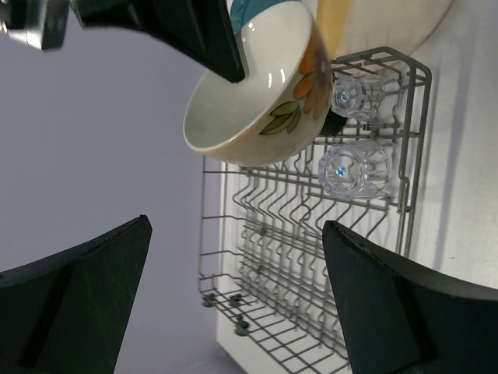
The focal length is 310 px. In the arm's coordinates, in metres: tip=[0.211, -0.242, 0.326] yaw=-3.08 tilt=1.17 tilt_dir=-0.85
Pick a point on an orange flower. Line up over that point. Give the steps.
Orange flower: pixel (313, 87)
Spot straight below the gripper: (481, 197)
Offset right in the picture: about 0.001 m
Offset up in the picture: about 0.074 m
Picture right, in the arm's axes = (cos(yaw), sin(yaw)) = (cos(-3.08), sin(-3.08)) = (-0.998, -0.062)
Picture up, in the arm's axes = (-sin(yaw), cos(yaw)) = (0.062, -0.998)
Move = offset right * picture right + offset up * picture up = 0.001 * (-0.998, -0.062) + 0.074 * (0.062, -0.998) = (0.004, -0.074) m
Goal = tip + move = (0.211, -0.242) + (0.004, -0.074) = (0.215, -0.316) m
Length of the move = sqrt(0.004^2 + (-0.074)^2) = 0.074 m
Lined up before the move (within 0.02 m)? 0.074 >= 0.02, so no
